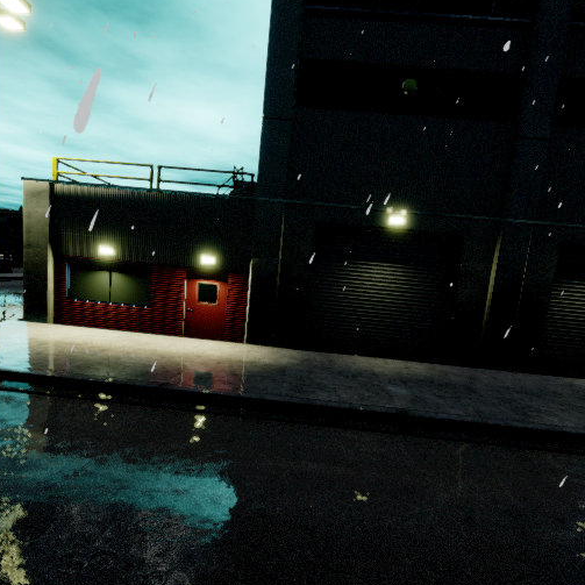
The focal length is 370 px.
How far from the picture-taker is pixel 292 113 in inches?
487

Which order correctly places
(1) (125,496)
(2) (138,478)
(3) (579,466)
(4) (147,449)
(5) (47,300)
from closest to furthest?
(1) (125,496)
(2) (138,478)
(4) (147,449)
(3) (579,466)
(5) (47,300)

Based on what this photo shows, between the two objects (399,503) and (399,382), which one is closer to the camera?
(399,503)

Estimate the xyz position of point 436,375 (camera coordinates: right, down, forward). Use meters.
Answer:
(4.28, 2.50, 10.98)

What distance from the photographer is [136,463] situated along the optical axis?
511 cm

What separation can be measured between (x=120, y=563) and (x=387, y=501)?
10.7ft

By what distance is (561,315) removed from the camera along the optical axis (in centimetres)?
1287

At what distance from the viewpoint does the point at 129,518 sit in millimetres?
3986

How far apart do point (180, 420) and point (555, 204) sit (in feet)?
42.8

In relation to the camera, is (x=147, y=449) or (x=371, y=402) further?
(x=371, y=402)

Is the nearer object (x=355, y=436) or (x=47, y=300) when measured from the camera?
(x=355, y=436)

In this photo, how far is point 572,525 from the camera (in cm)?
467

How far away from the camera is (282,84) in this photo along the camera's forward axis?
12.3m

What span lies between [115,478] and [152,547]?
56.6 inches

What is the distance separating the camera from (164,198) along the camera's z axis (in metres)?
12.9

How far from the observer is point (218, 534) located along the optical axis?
387 centimetres

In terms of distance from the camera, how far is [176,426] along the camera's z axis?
6.44 metres

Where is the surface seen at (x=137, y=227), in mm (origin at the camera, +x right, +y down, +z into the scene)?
(-5353, -2191, 12963)

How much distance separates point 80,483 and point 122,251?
985 centimetres

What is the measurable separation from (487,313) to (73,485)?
12312mm

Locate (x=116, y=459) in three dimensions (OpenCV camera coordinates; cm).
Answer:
(-254, 243, 515)

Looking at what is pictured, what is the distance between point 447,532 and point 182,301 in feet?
35.3

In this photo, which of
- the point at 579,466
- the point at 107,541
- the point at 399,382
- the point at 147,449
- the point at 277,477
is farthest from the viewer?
the point at 399,382
